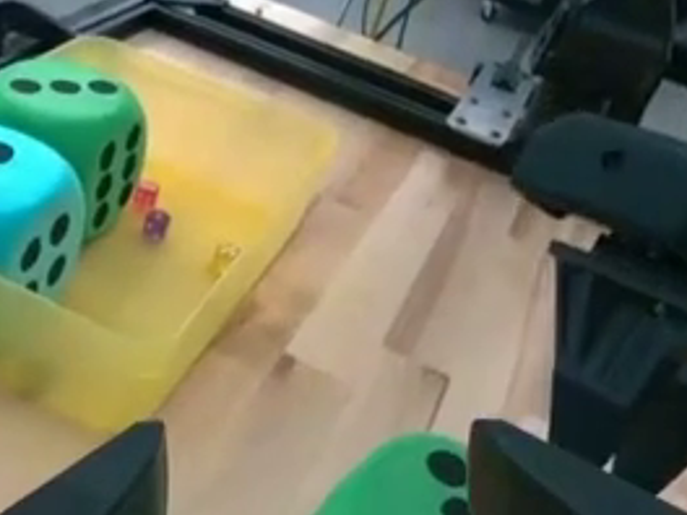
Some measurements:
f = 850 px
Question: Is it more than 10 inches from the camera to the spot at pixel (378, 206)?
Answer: Yes.

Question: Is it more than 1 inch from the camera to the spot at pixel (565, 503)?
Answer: Yes.

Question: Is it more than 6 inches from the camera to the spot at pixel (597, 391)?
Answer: Yes.

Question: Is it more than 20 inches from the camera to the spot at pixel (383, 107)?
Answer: Yes.

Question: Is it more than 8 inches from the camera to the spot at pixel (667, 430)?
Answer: Yes.

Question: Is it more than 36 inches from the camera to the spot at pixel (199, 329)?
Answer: No.

